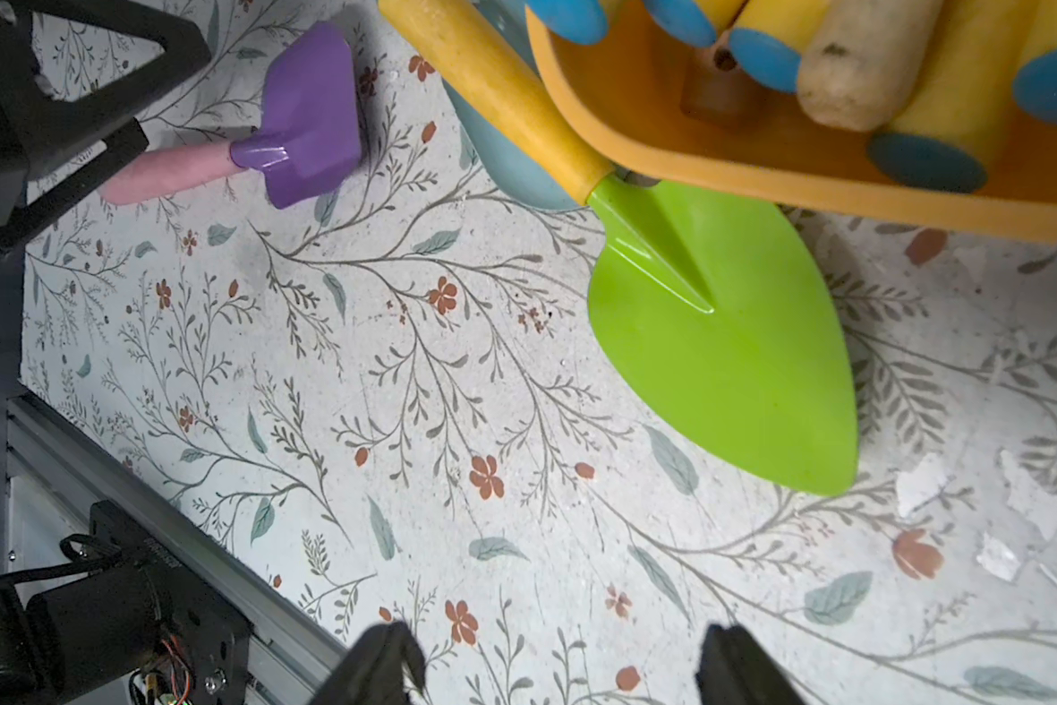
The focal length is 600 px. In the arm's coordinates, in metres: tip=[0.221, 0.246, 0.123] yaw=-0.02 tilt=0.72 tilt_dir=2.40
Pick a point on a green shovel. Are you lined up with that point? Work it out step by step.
Green shovel: at (709, 304)
Spot straight below the gripper: (764, 480)
Gap right in the image: about -0.017 m
Gap up in the image: about 0.053 m
Image right, in the arm's axes = (cos(yaw), sin(yaw)) = (cos(-0.02), sin(-0.02)) = (1.000, -0.020)
Image up, in the arm's axes = (-sin(yaw), cos(yaw)) = (0.020, 1.000)
Move = gap right * image right + gap up * image up = -0.017 * (1.000, -0.020) + 0.053 * (0.020, 1.000) = (-0.016, 0.053) m
Target = tip + move = (0.221, 0.246) + (-0.016, 0.053) = (0.205, 0.299) m
Distance to move = sqrt((-0.016)^2 + 0.053^2) = 0.055 m
Lined up (within 0.02 m)? 0.055 >= 0.02, so no
